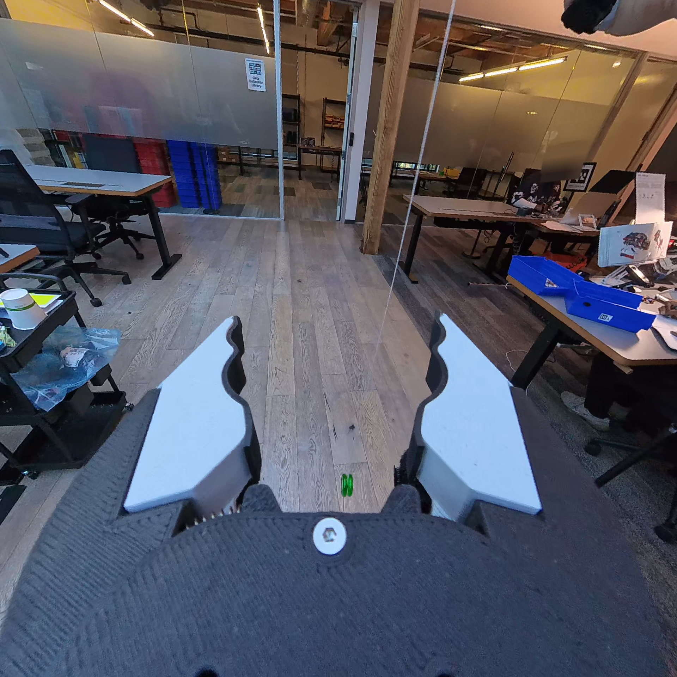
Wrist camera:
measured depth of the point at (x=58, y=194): 2.16 metres
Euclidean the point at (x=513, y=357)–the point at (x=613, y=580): 2.47 metres
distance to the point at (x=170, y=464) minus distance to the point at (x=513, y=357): -2.09 metres
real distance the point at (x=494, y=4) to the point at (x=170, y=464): 5.42 metres
